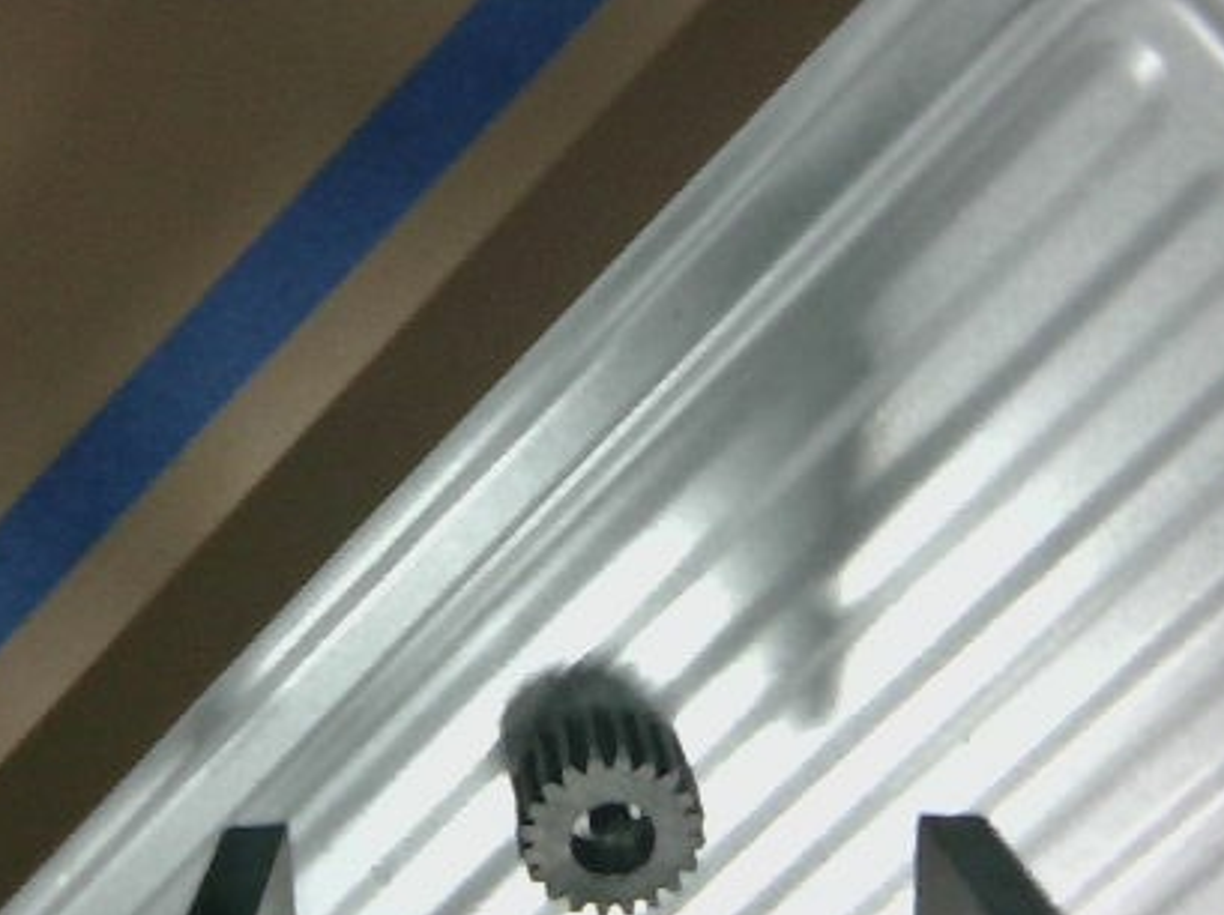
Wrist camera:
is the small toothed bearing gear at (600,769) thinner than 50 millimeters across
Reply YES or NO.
YES

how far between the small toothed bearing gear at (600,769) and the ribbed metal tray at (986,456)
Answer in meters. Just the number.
0.057

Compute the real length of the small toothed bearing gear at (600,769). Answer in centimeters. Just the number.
2.7

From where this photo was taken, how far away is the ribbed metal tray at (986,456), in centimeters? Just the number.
16.0

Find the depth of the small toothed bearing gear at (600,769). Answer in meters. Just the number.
0.154

